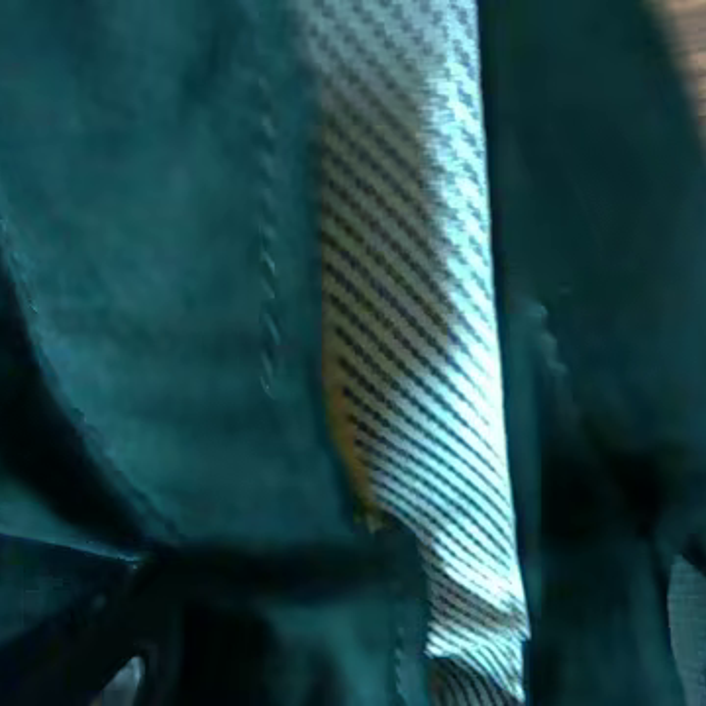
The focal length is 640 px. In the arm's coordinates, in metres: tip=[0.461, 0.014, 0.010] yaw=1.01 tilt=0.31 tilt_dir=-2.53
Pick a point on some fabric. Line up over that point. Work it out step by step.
Fabric: at (393, 50)
Going straight down, the gripper lands at: (448, 565)
Gap right in the image ≈ -0.009 m
Gap up in the image ≈ 0.074 m
Image right, in the arm's axes = (cos(yaw), sin(yaw)) = (cos(1.01), sin(1.01)) = (0.532, 0.847)
Image up, in the arm's axes = (-sin(yaw), cos(yaw)) = (-0.847, 0.532)
Move = gap right × image right + gap up × image up = -0.009 × (0.532, 0.847) + 0.074 × (-0.847, 0.532) = (-0.067, 0.032) m
Target = tip + move = (0.461, 0.014) + (-0.067, 0.032) = (0.394, 0.046) m
Length of the move = √((-0.067)² + 0.032²) = 0.074 m
Lined up before the move (within 0.02 m)? 0.074 ≥ 0.02, so no
